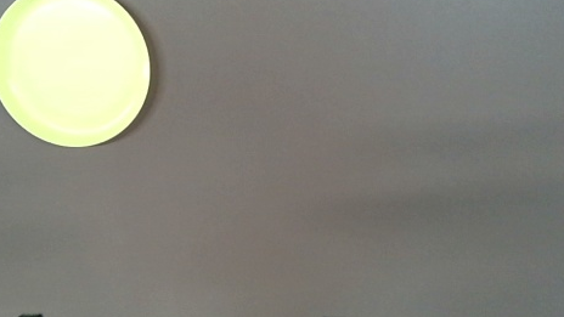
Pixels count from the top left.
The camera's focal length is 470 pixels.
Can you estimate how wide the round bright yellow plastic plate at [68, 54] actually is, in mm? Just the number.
184
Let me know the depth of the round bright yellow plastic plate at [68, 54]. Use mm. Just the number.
544
